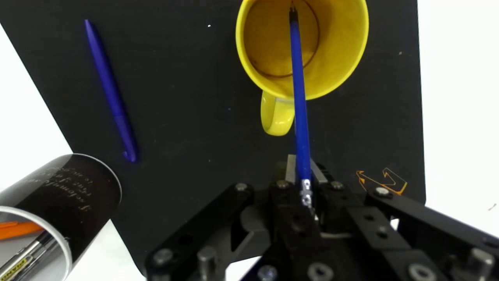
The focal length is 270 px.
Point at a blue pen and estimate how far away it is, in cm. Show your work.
Pixel: (103, 65)
Endpoints: (89, 21), (133, 162)
Apparent size = √((133 - 89)² + (162 - 21)²) = 148 px
Real size ≈ 13.7 cm
Distance from the camera = focal length · real size / apparent size = 270 · 13.7 / 148 = 25.0 cm
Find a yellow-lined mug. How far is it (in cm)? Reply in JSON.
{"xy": [333, 20], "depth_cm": 20.3}
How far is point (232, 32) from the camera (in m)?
0.249
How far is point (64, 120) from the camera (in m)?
0.272
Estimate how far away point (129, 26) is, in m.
0.244
